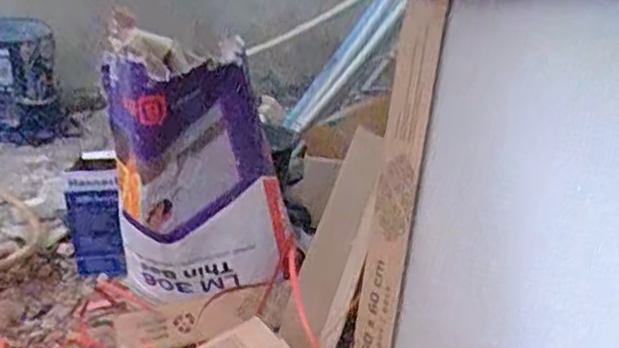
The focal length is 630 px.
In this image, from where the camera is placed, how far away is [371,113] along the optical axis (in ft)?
4.29

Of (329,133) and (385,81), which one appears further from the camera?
(329,133)

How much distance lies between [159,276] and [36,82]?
4.050ft

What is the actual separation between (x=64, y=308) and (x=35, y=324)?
0.06 m

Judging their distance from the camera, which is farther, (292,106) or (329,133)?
(292,106)

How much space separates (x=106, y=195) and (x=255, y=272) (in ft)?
1.21

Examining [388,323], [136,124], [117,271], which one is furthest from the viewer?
[117,271]

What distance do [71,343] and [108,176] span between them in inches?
12.01

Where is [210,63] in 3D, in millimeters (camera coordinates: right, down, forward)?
(-159, -177, 1017)

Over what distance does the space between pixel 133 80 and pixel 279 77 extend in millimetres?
1208

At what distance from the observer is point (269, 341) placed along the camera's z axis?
0.79m

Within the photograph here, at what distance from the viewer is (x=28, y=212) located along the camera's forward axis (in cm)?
160.1

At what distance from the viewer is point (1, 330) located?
1.12 metres

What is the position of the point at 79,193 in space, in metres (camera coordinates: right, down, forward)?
(-0.447, 0.037, 1.227)

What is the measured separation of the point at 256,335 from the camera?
803 millimetres

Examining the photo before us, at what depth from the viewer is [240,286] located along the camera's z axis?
1.01 meters

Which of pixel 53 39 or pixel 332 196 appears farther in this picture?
pixel 53 39

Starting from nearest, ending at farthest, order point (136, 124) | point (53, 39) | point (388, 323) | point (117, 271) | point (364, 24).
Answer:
point (388, 323)
point (136, 124)
point (117, 271)
point (364, 24)
point (53, 39)

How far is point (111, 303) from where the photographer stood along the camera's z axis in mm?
1128

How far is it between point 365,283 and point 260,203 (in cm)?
25.2

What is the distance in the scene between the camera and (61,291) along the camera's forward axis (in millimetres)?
1236

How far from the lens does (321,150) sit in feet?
4.96

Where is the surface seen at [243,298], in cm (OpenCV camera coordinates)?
(-10.6, 19.9, 100.5)
